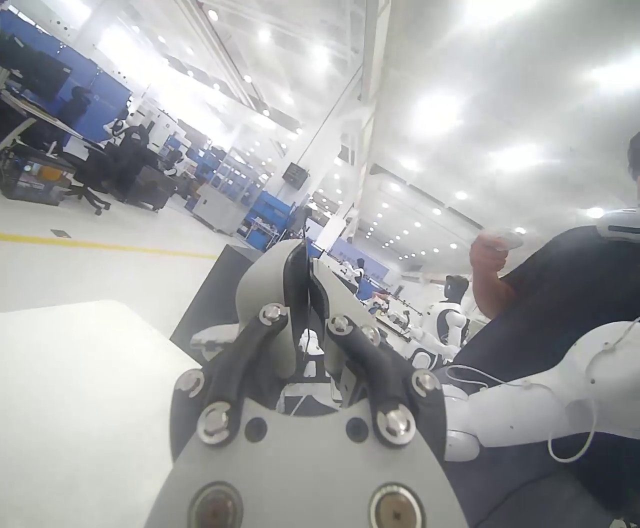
**Question:** closer one? the spot at (242, 88) / the spot at (233, 12)
a. the spot at (233, 12) b. the spot at (242, 88)
**Answer:** a

**Question:** closer one? the spot at (426, 91) / the spot at (243, 151)
a. the spot at (243, 151) b. the spot at (426, 91)
**Answer:** b

**Question:** closer one? the spot at (299, 6) / the spot at (158, 281)
a. the spot at (158, 281) b. the spot at (299, 6)
**Answer:** a

**Question:** What's the range from the camera to the spot at (352, 228)?
a. 7.07 m b. 12.92 m
**Answer:** a

**Question:** In the actual world, the spot at (299, 6) is how far from the spot at (243, 151)?
a. 3.47 m b. 6.14 m
**Answer:** a

**Question:** In three-dimensional space, how far apart are the spot at (242, 88) and the spot at (233, 12)?
a. 1.20 m b. 0.84 m c. 2.45 m d. 1.71 m
**Answer:** d

